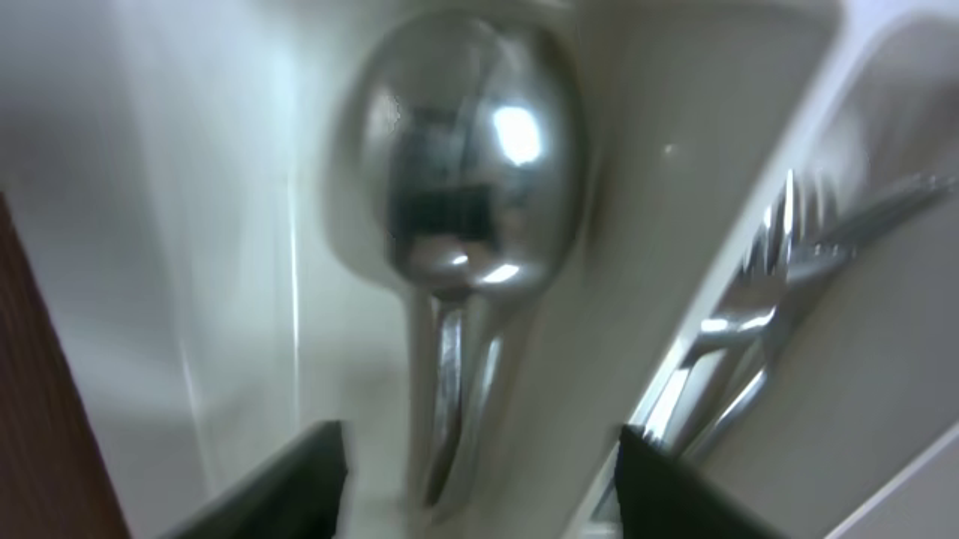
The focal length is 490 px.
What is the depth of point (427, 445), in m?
0.184
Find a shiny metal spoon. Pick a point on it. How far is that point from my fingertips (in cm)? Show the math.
Where the fingertips would meet: pixel (474, 446), depth ≈ 9.5 cm
Shiny metal spoon: pixel (471, 154), depth ≈ 11.1 cm
Forward = object depth - fingertip depth = 11.1 - 9.5 = 1.6 cm
Right of the fingertips ≈ -0.1 cm
Down from the fingertips ≈ -6.1 cm
Total distance = √(forward² + right² + down²) = √(1.6² + (-0.1)² + (-6.1)²) = 6.3 cm
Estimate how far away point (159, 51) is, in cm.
10.2
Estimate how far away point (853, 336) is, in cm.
16.2
